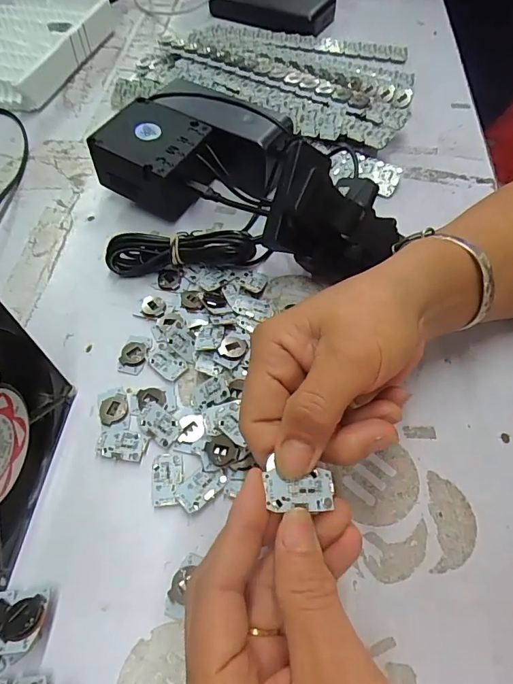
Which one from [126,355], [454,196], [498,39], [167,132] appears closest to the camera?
[126,355]

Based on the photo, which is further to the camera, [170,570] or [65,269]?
[65,269]

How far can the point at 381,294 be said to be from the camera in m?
0.20

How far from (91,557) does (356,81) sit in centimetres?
48.5

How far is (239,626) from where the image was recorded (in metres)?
0.15

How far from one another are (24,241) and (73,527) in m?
0.25

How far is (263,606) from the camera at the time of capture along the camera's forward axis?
17.6cm

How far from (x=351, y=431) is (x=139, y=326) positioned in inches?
7.33

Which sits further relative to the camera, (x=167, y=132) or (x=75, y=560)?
(x=167, y=132)

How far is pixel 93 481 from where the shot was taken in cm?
25.8

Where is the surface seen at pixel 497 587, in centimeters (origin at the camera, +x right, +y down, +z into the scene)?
(12.7, 12.9, 22.7)

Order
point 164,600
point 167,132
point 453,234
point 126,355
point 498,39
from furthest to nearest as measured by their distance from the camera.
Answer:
point 498,39 → point 167,132 → point 126,355 → point 453,234 → point 164,600

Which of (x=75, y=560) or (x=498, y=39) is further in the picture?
(x=498, y=39)

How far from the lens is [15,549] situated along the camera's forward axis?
238 mm

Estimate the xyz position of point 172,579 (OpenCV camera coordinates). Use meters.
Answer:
(-0.044, 0.125, 0.227)

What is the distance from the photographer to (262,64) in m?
0.46

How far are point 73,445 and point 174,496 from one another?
7.4 cm

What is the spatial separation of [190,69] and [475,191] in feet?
1.03

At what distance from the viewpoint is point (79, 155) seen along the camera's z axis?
0.43 metres

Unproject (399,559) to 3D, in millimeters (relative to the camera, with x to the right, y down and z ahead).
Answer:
(77, 119, 234)

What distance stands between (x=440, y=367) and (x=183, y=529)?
0.20 m

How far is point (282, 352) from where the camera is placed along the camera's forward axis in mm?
199

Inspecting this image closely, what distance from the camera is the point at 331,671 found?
13.4cm
